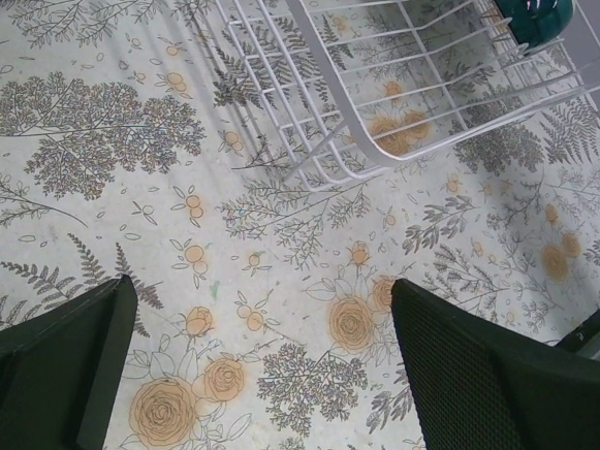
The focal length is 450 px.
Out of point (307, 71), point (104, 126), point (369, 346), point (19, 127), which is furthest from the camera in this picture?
point (307, 71)

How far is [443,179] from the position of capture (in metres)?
0.43

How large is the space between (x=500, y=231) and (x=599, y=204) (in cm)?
18.5

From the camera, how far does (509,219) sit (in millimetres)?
456

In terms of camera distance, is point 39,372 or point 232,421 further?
point 232,421

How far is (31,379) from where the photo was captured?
0.261ft

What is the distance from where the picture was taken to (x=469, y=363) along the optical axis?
0.308 feet

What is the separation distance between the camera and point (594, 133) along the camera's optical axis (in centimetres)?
58.4

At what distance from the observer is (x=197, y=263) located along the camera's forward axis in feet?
0.95

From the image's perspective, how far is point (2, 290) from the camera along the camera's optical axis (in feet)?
0.76

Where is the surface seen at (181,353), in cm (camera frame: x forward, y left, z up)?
(26.9, 7.4, -7.9)

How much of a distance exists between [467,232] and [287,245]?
188mm

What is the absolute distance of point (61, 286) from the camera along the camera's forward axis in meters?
0.25

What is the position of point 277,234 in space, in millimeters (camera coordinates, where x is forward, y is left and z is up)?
(325, 17, -7)

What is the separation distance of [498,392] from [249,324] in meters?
0.23

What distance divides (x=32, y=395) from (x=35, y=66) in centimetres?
26.6

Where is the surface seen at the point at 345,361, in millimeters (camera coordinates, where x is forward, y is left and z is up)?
(322, -32, -98)

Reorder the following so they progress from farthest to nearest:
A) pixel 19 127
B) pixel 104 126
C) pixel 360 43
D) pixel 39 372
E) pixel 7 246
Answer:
pixel 360 43 → pixel 104 126 → pixel 19 127 → pixel 7 246 → pixel 39 372

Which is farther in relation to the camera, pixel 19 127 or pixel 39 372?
pixel 19 127

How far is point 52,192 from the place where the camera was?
0.26 m

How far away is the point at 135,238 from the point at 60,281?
0.166 ft

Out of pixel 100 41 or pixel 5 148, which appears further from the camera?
pixel 100 41

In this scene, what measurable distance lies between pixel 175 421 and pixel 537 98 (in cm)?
53.0
